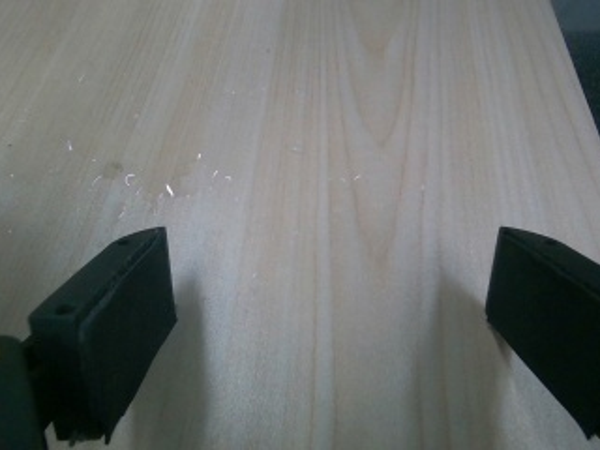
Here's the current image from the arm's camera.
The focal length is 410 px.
distance from the surface at <518, 344> to the surface at <374, 160> is roughly 6.9 centimeters
Measured in 3D, the distance from the surface at <473, 400> to the surface at <454, 25> is 14.1 centimeters.
The distance between the camera and the surface at <374, 160> comes out to 13.0 centimeters.
The surface at <126, 261> appears at a camera distance of 7.4 centimeters.
Relative to the camera, the surface at <79, 240> is deeper than the surface at <518, 344> by 3.3 centimeters.
